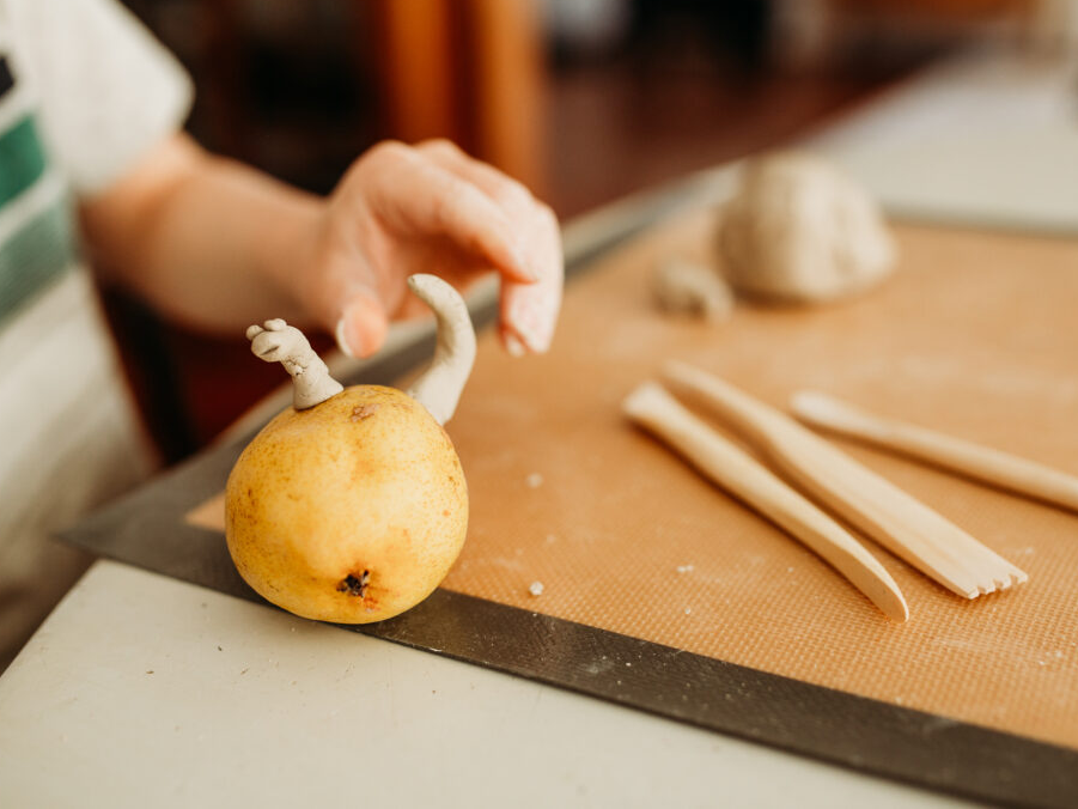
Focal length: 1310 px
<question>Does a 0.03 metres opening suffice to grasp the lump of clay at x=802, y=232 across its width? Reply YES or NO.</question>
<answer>NO</answer>
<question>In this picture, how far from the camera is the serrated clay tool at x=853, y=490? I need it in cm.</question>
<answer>I'd estimate 37.0 centimetres.</answer>
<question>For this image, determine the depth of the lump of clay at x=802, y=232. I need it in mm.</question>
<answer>Around 522 millimetres.</answer>
